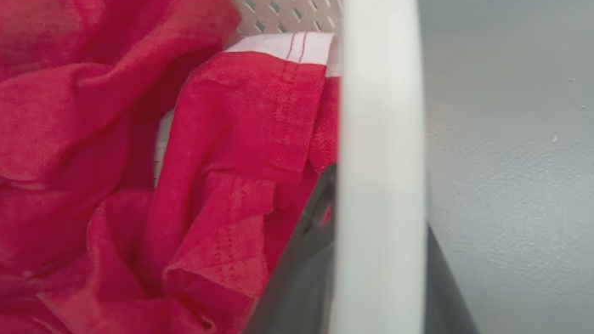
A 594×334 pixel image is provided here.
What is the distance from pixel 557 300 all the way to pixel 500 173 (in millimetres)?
67

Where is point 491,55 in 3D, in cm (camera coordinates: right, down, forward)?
(10.4, -6.1, 21.1)

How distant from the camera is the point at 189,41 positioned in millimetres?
178

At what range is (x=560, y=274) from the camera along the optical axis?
185 mm

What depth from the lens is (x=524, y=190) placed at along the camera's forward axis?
0.641 ft

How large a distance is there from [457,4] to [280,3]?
4.24 inches

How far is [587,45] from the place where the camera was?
7.73 inches

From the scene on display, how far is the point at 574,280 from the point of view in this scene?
18.2 cm

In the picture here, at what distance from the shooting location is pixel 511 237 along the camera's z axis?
0.194 m

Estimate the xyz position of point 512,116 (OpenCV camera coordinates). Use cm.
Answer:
(11.2, -2.6, 20.2)

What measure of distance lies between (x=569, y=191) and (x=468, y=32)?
100mm

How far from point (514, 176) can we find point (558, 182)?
22 millimetres

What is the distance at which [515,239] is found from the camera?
0.193 metres

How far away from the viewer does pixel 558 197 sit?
7.48 inches

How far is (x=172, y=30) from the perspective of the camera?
6.85 inches

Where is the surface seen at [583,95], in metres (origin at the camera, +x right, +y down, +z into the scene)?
(0.147, -0.037, 0.193)
